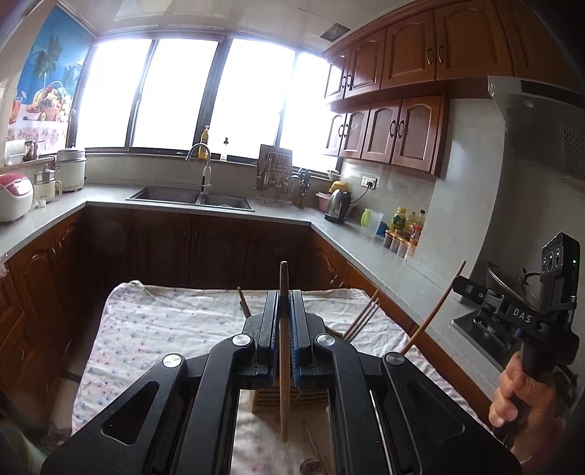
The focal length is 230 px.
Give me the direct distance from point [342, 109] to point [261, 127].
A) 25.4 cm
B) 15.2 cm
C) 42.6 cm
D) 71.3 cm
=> D) 71.3 cm
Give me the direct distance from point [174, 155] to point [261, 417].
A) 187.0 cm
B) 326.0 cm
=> A) 187.0 cm
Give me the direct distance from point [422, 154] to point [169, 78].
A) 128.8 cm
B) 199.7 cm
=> B) 199.7 cm
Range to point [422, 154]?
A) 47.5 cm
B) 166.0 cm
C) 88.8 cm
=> C) 88.8 cm
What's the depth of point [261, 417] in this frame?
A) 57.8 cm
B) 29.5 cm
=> B) 29.5 cm
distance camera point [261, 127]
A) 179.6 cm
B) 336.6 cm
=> A) 179.6 cm
